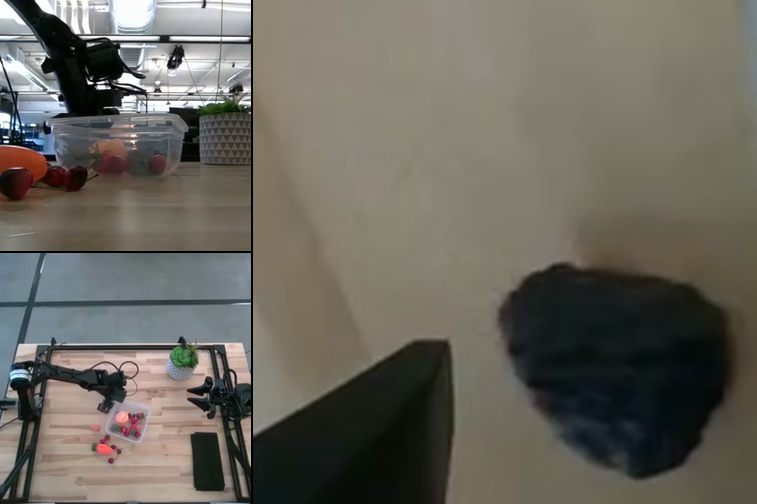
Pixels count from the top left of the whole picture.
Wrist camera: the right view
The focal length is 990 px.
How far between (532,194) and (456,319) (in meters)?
0.020

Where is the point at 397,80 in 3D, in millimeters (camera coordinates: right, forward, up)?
(-14, 137, 24)

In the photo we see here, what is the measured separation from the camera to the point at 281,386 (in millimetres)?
141

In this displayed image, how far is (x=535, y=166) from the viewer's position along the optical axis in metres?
0.131

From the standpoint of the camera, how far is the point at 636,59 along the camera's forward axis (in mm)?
125

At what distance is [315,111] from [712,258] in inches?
2.33

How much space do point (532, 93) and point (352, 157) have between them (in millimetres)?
27

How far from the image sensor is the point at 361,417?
0.285 feet

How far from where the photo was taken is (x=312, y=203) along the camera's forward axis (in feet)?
0.466

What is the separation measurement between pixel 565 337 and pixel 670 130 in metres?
0.030

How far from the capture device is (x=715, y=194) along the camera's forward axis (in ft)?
0.403

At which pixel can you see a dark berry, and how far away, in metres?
(617, 364), 0.113 metres

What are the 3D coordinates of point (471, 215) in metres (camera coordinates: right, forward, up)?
(-0.004, 0.135, 0.005)

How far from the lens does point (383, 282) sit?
13.9cm

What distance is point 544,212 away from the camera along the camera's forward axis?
13.1 cm
